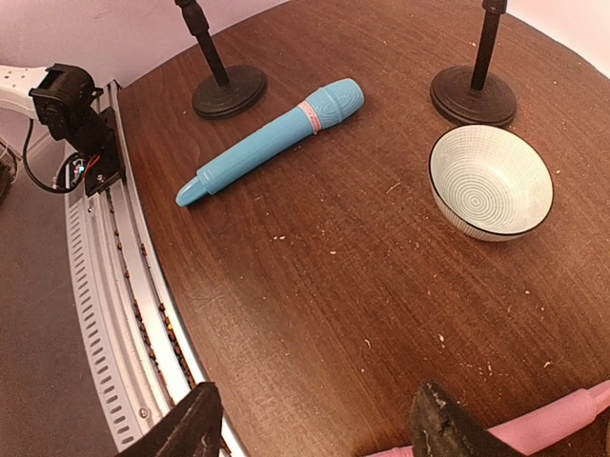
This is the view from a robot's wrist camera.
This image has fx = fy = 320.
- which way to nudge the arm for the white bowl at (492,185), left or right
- Right.
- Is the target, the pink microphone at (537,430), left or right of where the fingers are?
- Right.
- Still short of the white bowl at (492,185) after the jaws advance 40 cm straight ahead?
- No.
